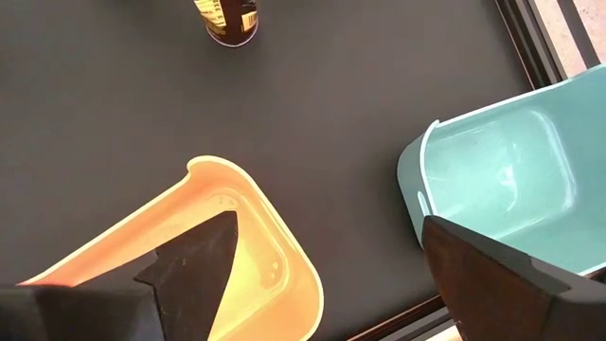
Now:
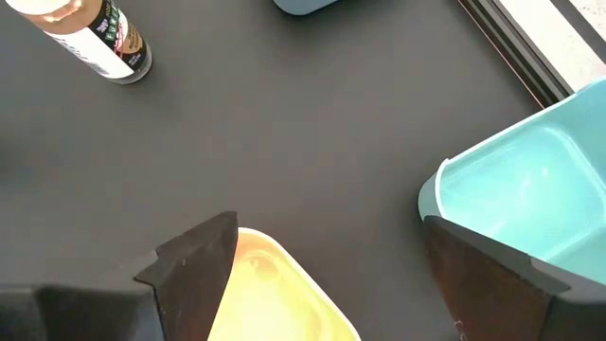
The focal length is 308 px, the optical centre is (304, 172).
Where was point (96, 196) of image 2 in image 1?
[51, 104]
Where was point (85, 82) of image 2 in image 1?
out of view
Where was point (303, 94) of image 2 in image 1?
[298, 30]
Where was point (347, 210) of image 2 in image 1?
[325, 161]
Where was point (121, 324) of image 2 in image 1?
on the gripper
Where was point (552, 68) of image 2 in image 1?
[553, 50]
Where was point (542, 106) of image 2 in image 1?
[533, 87]
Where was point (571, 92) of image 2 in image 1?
[565, 78]
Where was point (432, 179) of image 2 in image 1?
[417, 142]
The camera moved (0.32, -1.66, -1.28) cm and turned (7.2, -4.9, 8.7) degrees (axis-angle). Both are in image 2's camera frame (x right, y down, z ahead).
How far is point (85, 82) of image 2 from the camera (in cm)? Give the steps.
In image 1: out of view, so can't triangulate
Estimated depth ≈ 32.7 cm
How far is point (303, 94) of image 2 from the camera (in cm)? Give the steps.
In image 1: (298, 30)
Lens distortion: small
Without the rotation = (298, 30) rotated by (-7.2, 4.9, -8.7) degrees = (306, 75)
Shift in y = 75 - 94 = -19 px
Pixels from centre = 75 - 172 = -97 px
Depth = (focal length · move down - pixels from centre · move ahead) / shift = (308 · (-1.66) - (-97) · (-1.28)) / (-19) = (-511.28 - 124.16) / (-19) = -635.44 / (-19) = 33.4 cm
